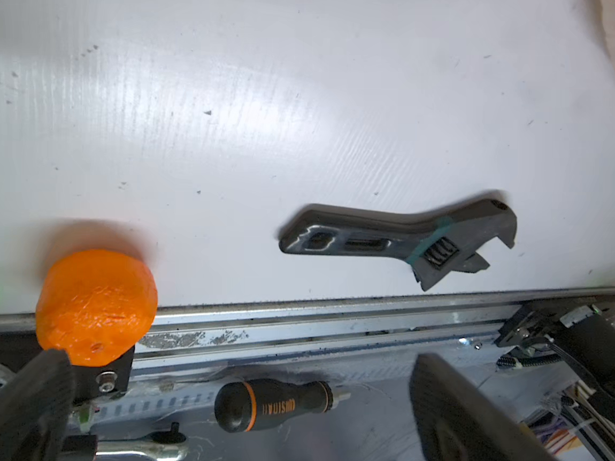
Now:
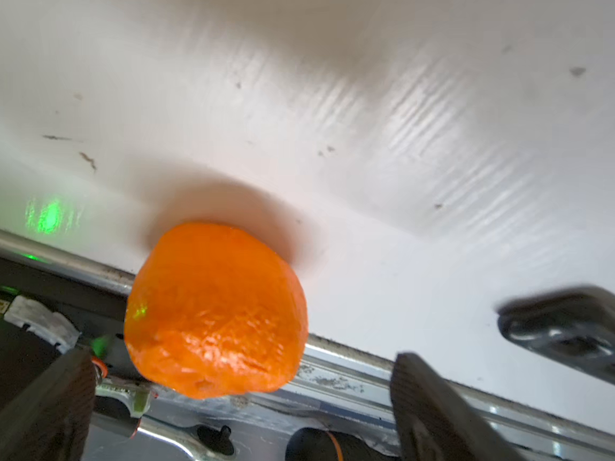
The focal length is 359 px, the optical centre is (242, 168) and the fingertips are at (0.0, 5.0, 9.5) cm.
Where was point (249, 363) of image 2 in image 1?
[111, 316]
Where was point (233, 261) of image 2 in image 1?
[91, 265]
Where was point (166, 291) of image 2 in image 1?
[51, 296]
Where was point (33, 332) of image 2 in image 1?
out of view
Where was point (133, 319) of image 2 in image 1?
[38, 324]
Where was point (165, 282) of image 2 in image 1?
[50, 292]
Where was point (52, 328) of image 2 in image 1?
out of view
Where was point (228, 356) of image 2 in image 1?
[97, 317]
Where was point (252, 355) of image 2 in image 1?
[111, 311]
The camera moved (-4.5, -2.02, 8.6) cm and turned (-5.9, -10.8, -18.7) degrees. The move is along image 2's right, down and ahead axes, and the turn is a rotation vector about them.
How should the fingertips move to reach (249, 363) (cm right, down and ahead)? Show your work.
Match in image 1: (111, 316)
Lens distortion: small
Without the rotation = (111, 316) rotated by (5.9, 10.8, 18.7) degrees = (154, 233)
Parallax in y = 233 - 363 = -130 px
Pixels from centre = 233 - 168 = 65 px
Depth = (focal length × move down - pixels from centre × move ahead) / parallax = (359 × (-2.02) - 65 × 8.6) / (-130) = (-725.18 - 559) / (-130) = -1284.18 / (-130) = 9.9 cm
Right of the camera ≈ 0.2 cm
Down from the camera ≈ 5.0 cm
Offset = (right, down, depth) - fingertips = (0.2, 5.0, 9.9) - (0.0, 5.0, 9.5) = (0.2, 0.0, 0.4) cm
Between the fingers? yes
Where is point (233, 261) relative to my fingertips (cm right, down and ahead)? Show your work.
Match in image 1: (91, 265)
Lens distortion: small
Without the rotation = (91, 265) rotated by (5.9, 10.8, 18.7) degrees = (151, 183)
Parallax in x = 151 - 233 = -82 px
Pixels from centre = 151 - 242 = -91 px
Depth = (focal length × move right - pixels from centre × move ahead) / parallax = (359 × (-4.5) - (-91) × 8.6) / (-82) = (-1615.5 - (-782.6)) / (-82) = -832.9 / (-82) = 10.2 cm
Right of the camera ≈ -0.2 cm
Down from the camera ≈ 2.5 cm
Offset = (right, down, depth) - fingertips = (-0.2, 2.5, 10.2) - (0.0, 5.0, 9.5) = (-0.2, -2.5, 0.7) cm
Between the fingers? no
